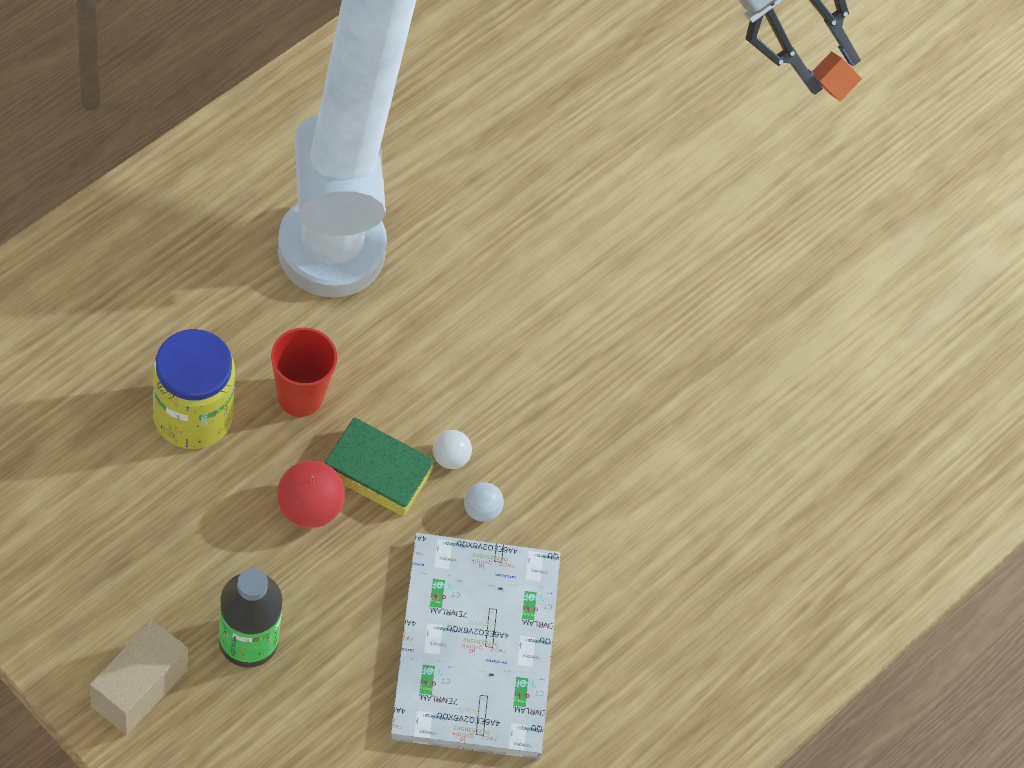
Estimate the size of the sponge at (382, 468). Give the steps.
Physical size ≈ 10.4 cm
Edge pixels: (336, 444), (420, 489)
Size in the image = √((420 − 336)² + (489 − 444)²) = 95 px
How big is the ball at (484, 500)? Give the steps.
Physical size ≈ 4.2 cm
Edge pixels: (469, 515), (497, 488)
Size in the image = √((497 − 469)² + (515 − 488)²) = 39 px
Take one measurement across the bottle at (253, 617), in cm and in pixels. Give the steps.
Physical size ≈ 6.1 cm
Edge pixels: (220, 616), (280, 619)
Size in the image = √((280 − 220)² + (619 − 616)²) = 60 px
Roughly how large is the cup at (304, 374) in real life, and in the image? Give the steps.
Physical size ≈ 10.2 cm
Edge pixels: (304, 327), (304, 416)
Size in the image = 416 − 327 = 89 px
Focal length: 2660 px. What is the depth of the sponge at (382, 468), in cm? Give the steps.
Distance from the camera = focal length × physical size ÷ size in the image = 2660 × 10.4 ÷ 95 = 291.2 cm
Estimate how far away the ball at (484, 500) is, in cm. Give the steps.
Distance from the camera = focal length × physical size ÷ size in the image = 2660 × 4.2 ÷ 39 = 286.5 cm
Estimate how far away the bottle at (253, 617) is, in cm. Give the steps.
Distance from the camera = focal length × physical size ÷ size in the image = 2660 × 6.1 ÷ 60 = 270.4 cm
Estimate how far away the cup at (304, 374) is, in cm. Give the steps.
Distance from the camera = focal length × physical size ÷ size in the image = 2660 × 10.2 ÷ 89 = 304.9 cm
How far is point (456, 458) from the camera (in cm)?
288.9
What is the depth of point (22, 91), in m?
3.849
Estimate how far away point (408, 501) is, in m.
2.865
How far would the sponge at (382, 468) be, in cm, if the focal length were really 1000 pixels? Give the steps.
Distance from the camera = focal length × physical size ÷ size in the image = 1000 × 10.4 ÷ 95 = 109.5 cm
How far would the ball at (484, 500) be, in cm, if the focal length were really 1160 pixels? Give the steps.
Distance from the camera = focal length × physical size ÷ size in the image = 1160 × 4.2 ÷ 39 = 124.9 cm
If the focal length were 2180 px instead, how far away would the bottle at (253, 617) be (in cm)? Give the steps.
Distance from the camera = focal length × physical size ÷ size in the image = 2180 × 6.1 ÷ 60 = 221.6 cm
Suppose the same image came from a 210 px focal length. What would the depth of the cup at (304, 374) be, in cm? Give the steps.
Distance from the camera = focal length × physical size ÷ size in the image = 210 × 10.2 ÷ 89 = 24.1 cm
